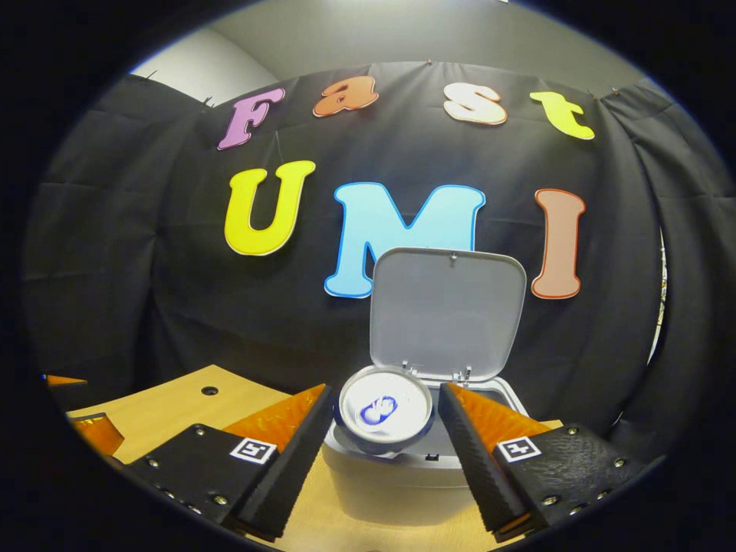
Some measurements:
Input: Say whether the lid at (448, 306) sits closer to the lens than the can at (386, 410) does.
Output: No
